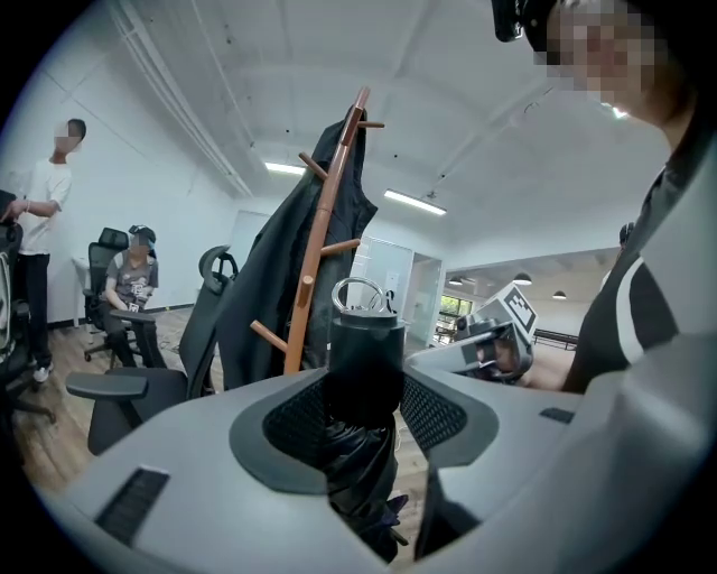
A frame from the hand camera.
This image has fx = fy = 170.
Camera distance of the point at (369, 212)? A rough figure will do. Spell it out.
forty-five centimetres

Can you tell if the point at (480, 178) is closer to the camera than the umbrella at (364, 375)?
no

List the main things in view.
gripper jaws, black handle with metal ring, wooden coat stand, dark garment, office chairs, people, ceiling lights

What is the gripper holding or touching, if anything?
a black cylindrical handle with a metal ring on top

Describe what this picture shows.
A gripper's jaws are around a black cylindrical handle in a white-walled office, with a wooden coat stand, office chairs and several people around.

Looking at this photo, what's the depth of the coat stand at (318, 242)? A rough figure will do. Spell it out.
thirty-four centimetres

